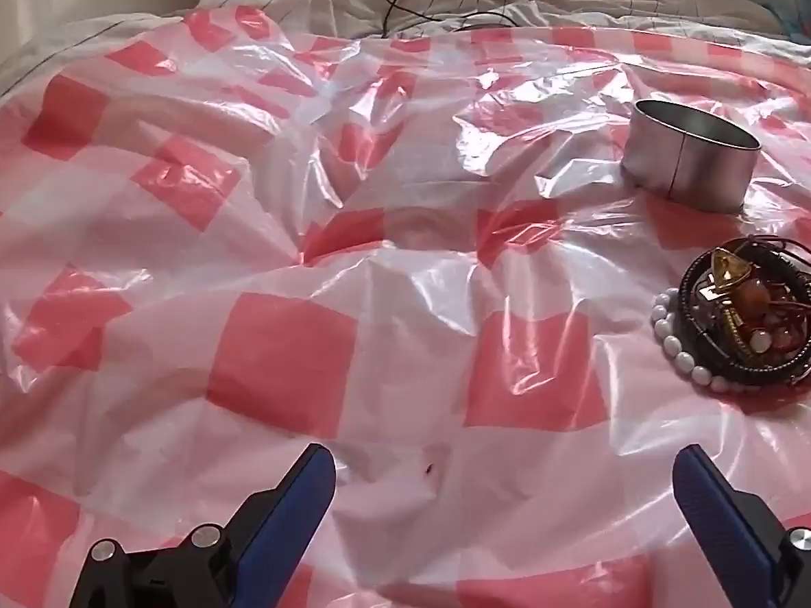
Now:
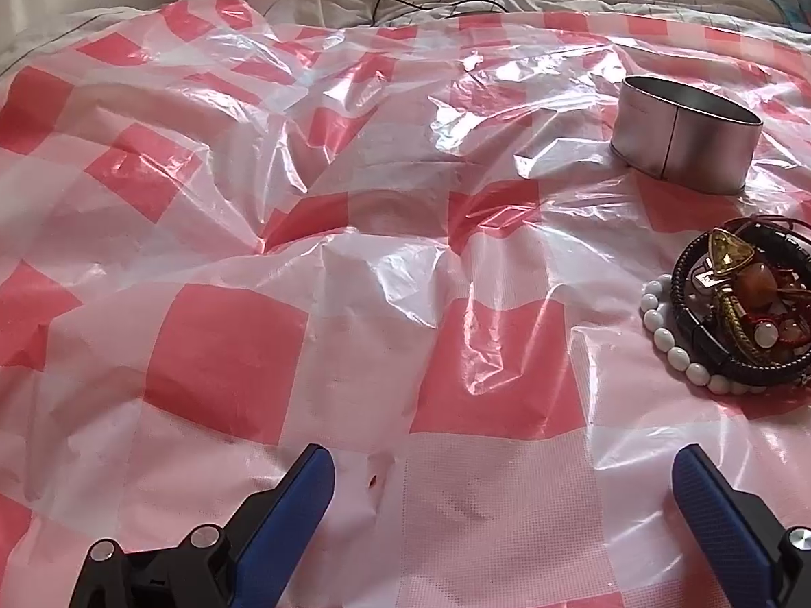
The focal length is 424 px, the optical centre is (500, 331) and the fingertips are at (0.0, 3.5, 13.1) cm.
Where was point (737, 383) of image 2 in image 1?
[735, 383]
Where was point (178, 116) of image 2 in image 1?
[217, 130]
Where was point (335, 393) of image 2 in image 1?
[387, 393]
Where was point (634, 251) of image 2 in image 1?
[645, 267]
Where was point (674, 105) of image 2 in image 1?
[681, 132]
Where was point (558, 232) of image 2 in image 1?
[578, 248]
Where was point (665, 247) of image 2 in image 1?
[672, 263]
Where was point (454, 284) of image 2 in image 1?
[490, 298]
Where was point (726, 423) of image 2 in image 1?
[726, 417]
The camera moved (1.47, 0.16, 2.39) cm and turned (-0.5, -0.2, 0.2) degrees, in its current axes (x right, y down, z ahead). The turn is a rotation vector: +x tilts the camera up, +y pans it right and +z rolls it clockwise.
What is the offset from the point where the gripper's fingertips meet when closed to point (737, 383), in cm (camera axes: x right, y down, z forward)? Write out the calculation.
Same point in image 1: (735, 383)
Lens distortion: too large to triangulate
Depth by eye ≈ 14.8 cm
Right of the camera ≈ 9.4 cm
Down from the camera ≈ 2.1 cm
Offset = (right, down, depth) − fingertips = (9.4, 2.1, 14.8) − (0.0, 3.5, 13.1) = (9.4, -1.4, 1.7) cm
Between the fingers? no
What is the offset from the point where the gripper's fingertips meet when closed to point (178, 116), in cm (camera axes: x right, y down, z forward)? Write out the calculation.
Same point in image 1: (217, 130)
Lens distortion: too large to triangulate
Depth by eye ≈ 17.2 cm
Right of the camera ≈ -19.2 cm
Down from the camera ≈ -12.8 cm
Offset = (right, down, depth) − fingertips = (-19.2, -12.8, 17.2) − (0.0, 3.5, 13.1) = (-19.2, -16.3, 4.1) cm
Between the fingers? no
